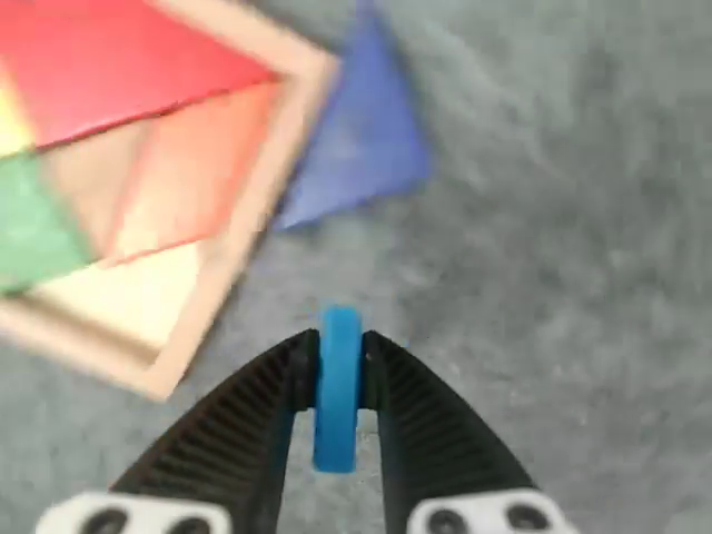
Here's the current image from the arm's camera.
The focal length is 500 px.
Compute the depth of the spot at pixel (275, 23) in camera coordinates.
13.8 centimeters
What is the distance between the camera and the spot at pixel (378, 49)?
13.7 centimeters
Please tell me the depth of the spot at pixel (483, 80) as seen from the camera.
14.2 centimeters
What's the camera depth reading for the spot at pixel (594, 51)?
14.0 centimeters
What distance separates the spot at pixel (614, 52) from the camera?
14.0 centimeters
